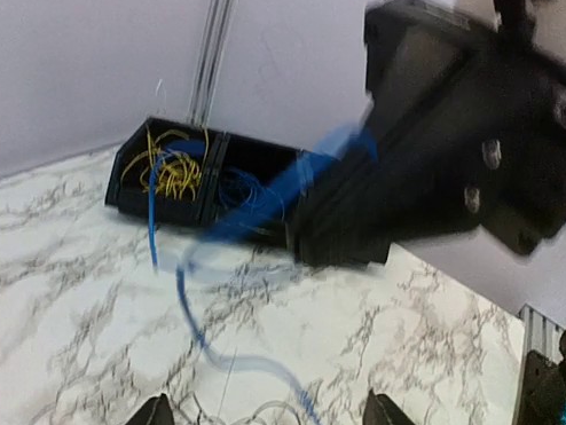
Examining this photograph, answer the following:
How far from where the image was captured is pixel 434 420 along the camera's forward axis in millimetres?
326

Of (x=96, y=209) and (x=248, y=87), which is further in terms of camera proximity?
(x=248, y=87)

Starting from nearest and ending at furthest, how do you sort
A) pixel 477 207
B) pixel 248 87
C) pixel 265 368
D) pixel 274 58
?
pixel 477 207
pixel 265 368
pixel 274 58
pixel 248 87

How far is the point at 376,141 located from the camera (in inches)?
3.89

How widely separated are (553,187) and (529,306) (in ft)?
1.860

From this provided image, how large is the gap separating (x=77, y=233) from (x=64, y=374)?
0.195 metres

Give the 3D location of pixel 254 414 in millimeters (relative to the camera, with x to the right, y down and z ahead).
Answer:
(-22, 169, 295)

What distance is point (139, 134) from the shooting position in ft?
1.619

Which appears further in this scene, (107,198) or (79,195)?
(79,195)

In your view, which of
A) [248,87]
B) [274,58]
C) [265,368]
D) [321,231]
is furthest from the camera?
[248,87]

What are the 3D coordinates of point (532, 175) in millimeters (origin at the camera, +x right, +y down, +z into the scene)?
(87, -13, 116)

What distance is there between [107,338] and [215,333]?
10.4cm

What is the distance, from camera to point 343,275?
48.7 cm

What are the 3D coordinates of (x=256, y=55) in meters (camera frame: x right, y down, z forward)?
(-0.049, -0.295, 0.686)

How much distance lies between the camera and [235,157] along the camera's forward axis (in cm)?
58.8

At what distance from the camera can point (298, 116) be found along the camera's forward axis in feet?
2.235

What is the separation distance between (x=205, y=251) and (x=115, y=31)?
1.267 feet

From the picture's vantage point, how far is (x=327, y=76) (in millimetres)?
626

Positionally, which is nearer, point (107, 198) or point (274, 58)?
point (107, 198)

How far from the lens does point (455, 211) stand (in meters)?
0.124

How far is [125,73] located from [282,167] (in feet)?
1.035

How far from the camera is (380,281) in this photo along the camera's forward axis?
0.498 metres

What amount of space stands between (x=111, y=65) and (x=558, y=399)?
2.547ft
